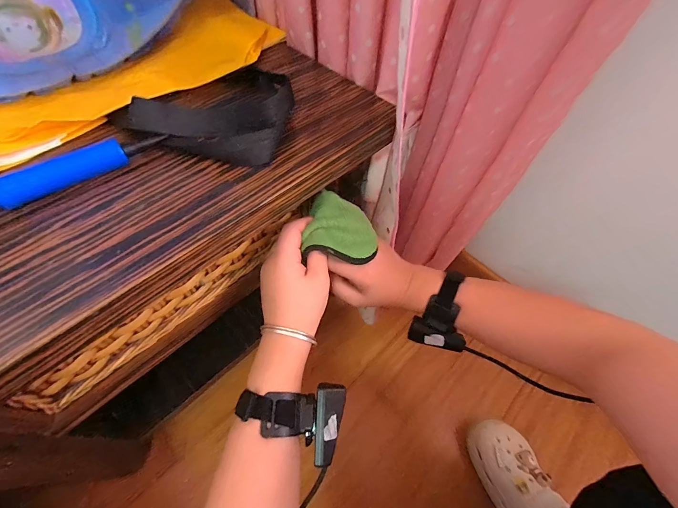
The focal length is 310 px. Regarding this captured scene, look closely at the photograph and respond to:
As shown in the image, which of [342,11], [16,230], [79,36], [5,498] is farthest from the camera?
[5,498]

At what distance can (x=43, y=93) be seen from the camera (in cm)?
33.6

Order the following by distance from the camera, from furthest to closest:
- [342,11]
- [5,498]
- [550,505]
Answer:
1. [550,505]
2. [5,498]
3. [342,11]

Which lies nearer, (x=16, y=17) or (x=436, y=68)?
(x=16, y=17)

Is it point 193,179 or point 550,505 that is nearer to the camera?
point 193,179

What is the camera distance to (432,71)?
35.1cm

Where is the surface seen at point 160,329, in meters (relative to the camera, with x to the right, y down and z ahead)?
(-0.187, 0.079, 0.325)

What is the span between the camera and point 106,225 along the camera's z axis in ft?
0.824

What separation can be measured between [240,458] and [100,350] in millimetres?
165

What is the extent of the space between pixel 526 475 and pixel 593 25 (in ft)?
1.969

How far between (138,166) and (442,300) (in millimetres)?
344

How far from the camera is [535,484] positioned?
1.576 feet

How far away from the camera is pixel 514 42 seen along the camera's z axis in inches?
11.21

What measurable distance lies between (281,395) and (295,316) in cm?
7.2

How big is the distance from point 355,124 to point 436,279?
0.205 metres

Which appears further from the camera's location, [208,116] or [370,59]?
[370,59]

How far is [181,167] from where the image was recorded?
284 millimetres

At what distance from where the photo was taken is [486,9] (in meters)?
0.277

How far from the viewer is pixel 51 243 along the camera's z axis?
242mm

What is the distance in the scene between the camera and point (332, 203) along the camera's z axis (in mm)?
343

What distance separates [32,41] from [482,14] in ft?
1.312

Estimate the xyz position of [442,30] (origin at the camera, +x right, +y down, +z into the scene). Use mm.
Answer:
(105, -228, 315)

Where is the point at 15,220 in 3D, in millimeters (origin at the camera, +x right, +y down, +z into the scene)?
(-260, -27, 248)
